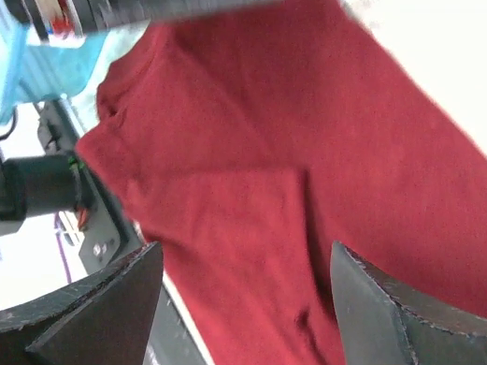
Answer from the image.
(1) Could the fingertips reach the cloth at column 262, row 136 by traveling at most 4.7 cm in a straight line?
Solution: no
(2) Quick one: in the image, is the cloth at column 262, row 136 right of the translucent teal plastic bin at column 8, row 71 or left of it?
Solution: right
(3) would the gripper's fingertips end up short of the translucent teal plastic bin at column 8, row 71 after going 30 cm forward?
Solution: no
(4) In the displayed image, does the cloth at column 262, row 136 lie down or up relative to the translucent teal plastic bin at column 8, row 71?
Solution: down
